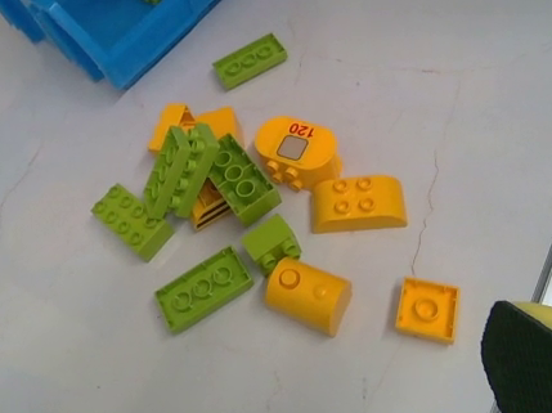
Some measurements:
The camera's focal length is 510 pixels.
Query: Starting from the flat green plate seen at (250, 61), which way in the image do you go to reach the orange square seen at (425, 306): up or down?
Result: down
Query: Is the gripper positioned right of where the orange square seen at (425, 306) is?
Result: no
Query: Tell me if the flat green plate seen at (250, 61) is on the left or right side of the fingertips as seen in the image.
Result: right
